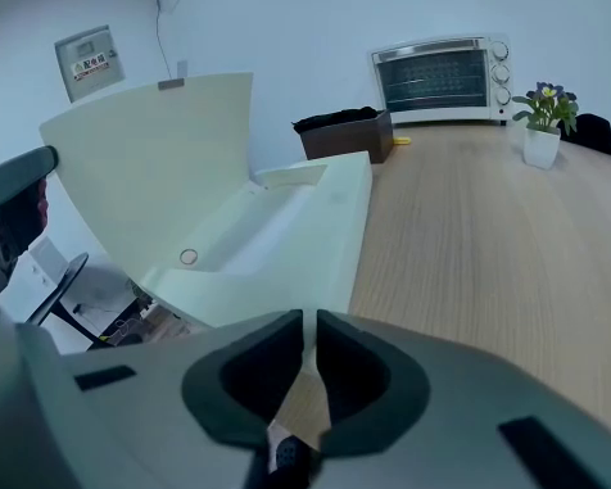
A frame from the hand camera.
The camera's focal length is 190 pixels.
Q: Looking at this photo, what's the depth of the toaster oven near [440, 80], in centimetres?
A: The camera is 36.0 cm from the toaster oven near [440, 80].
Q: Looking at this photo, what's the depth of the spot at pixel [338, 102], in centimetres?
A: The camera is 78.8 cm from the spot at pixel [338, 102].
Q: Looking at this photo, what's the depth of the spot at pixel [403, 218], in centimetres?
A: The camera is 22.8 cm from the spot at pixel [403, 218].
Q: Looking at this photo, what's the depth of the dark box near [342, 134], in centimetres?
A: The camera is 36.9 cm from the dark box near [342, 134].
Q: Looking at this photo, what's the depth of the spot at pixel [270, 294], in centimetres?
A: The camera is 13.4 cm from the spot at pixel [270, 294].
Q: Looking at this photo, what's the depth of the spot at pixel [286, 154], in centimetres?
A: The camera is 119.4 cm from the spot at pixel [286, 154].
